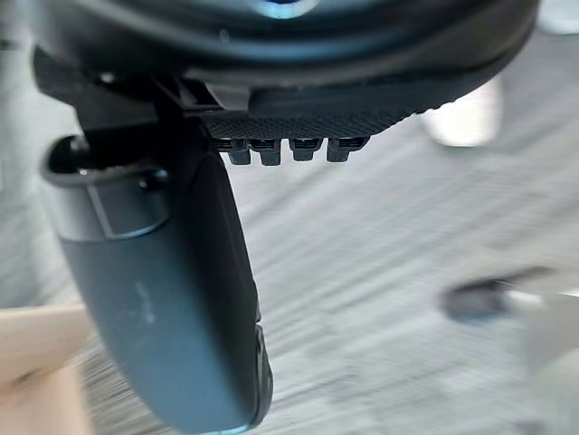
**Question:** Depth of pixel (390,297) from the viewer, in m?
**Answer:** Approximately 0.581 meters.

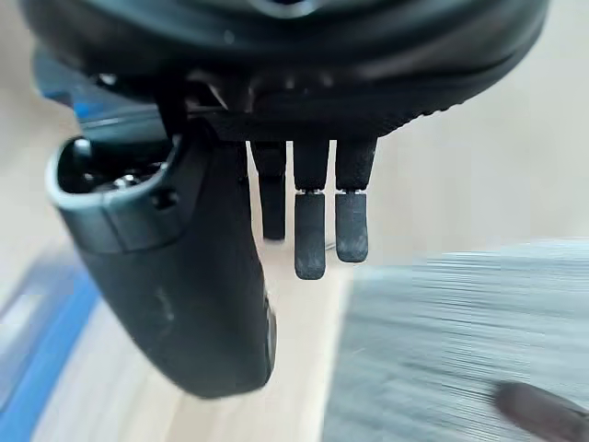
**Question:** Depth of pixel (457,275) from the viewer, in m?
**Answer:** Approximately 0.605 meters.

